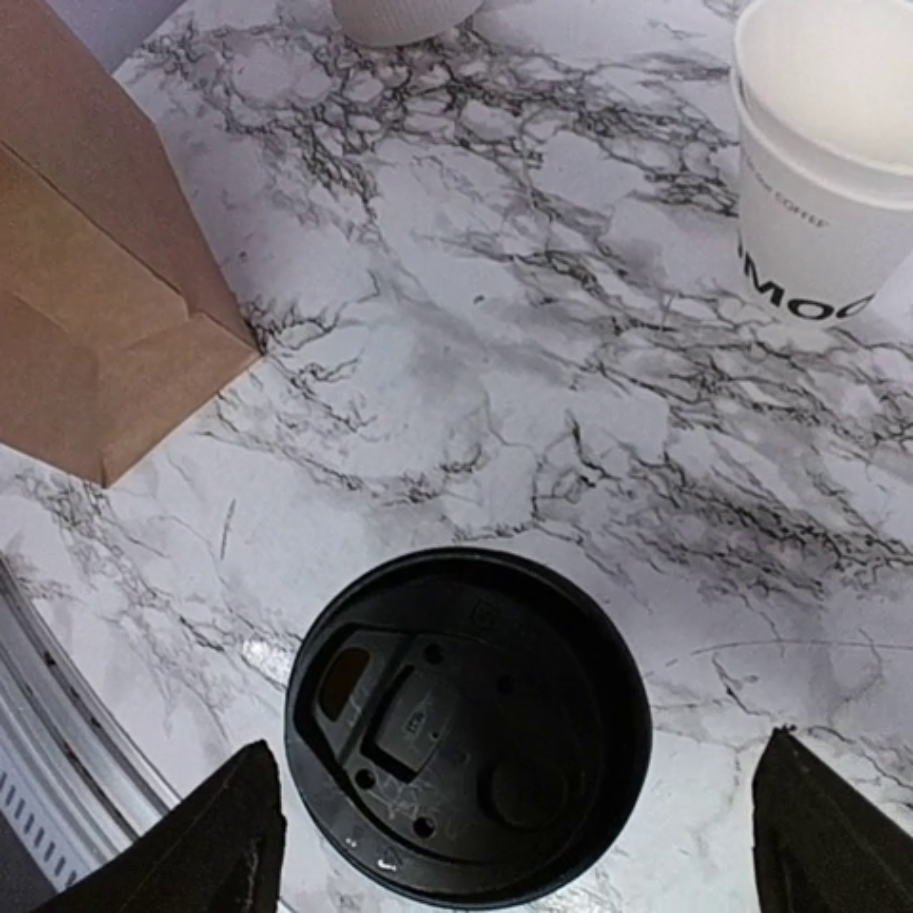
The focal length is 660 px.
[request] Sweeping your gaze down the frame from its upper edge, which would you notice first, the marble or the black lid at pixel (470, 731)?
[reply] The marble
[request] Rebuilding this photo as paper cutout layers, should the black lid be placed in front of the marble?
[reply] Yes
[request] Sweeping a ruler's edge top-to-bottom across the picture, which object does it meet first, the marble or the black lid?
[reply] The marble
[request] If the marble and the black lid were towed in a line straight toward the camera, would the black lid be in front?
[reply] Yes
